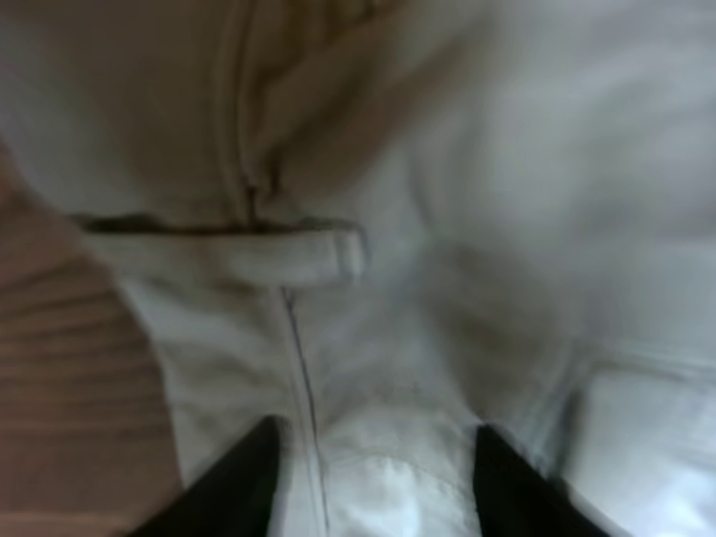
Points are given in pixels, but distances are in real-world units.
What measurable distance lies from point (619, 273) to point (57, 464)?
177 millimetres

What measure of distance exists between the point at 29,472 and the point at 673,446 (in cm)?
20.6

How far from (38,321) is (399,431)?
0.104 meters

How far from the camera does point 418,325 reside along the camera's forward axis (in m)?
0.127

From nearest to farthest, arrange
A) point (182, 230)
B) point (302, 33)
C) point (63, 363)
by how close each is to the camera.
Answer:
point (302, 33) → point (182, 230) → point (63, 363)

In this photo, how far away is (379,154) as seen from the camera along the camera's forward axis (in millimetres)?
102

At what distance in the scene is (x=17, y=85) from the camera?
0.098 meters

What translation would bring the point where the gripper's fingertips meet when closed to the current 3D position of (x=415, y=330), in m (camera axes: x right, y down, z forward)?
(0.012, -0.018, 0.033)

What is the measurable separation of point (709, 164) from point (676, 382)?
0.066 m

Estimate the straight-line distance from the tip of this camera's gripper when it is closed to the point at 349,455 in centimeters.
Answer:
6.2

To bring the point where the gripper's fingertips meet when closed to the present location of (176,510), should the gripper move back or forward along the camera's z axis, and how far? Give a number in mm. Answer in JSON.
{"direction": "back", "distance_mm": 35}

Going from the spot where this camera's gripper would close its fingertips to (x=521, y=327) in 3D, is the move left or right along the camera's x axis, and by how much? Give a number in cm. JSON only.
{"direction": "right", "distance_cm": 4.0}

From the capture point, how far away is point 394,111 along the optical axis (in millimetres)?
98

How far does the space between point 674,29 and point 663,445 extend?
121 millimetres

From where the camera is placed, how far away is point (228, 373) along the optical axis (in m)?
0.134

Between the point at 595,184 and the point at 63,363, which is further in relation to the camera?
the point at 63,363

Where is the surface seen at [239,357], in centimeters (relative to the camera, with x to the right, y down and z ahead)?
(-3.1, 2.4, 13.1)

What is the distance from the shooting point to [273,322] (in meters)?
0.124

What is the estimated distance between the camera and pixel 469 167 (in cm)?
10.4

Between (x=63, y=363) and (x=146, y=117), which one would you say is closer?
(x=146, y=117)

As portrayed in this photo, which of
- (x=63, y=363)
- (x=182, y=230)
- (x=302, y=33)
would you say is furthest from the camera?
(x=63, y=363)

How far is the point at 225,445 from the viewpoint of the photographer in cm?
14.9

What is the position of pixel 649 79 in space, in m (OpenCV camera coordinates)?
(0.059, -0.038, 0.094)

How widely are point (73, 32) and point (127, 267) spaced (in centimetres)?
5.1

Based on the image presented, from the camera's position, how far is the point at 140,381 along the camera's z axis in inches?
5.46

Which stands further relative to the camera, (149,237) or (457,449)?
(457,449)

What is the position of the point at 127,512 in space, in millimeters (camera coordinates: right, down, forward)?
(-80, 85, 171)
